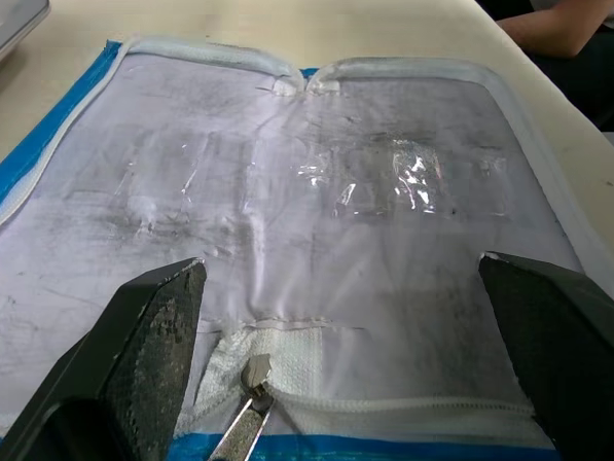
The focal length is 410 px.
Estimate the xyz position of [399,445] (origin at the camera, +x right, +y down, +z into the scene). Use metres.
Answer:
(0.019, 0.044, 0.082)

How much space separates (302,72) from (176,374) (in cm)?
15.5

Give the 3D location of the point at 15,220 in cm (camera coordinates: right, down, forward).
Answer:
(-8.7, -0.3, 11.8)

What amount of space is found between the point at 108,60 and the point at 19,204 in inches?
3.97

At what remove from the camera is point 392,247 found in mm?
116

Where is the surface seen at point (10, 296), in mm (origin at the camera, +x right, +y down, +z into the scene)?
(-76, 17, 102)

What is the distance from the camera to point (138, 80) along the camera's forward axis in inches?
6.97

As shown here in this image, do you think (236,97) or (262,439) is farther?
(236,97)

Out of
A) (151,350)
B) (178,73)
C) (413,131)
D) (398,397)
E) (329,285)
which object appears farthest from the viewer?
(178,73)

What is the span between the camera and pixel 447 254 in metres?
0.114

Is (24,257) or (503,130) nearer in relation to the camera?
(24,257)

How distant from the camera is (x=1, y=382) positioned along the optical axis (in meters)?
0.087

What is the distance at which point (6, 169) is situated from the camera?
0.132m

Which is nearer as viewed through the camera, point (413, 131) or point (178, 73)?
point (413, 131)

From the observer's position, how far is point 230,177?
13.5cm

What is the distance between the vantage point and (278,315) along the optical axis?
4.02 inches

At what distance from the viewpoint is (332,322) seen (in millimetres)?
101

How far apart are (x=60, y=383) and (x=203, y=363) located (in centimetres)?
4.1

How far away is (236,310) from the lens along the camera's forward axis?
0.103m

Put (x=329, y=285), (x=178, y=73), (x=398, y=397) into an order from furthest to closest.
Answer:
(x=178, y=73), (x=329, y=285), (x=398, y=397)

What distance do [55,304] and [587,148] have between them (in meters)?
0.189

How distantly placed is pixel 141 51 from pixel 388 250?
0.160 meters
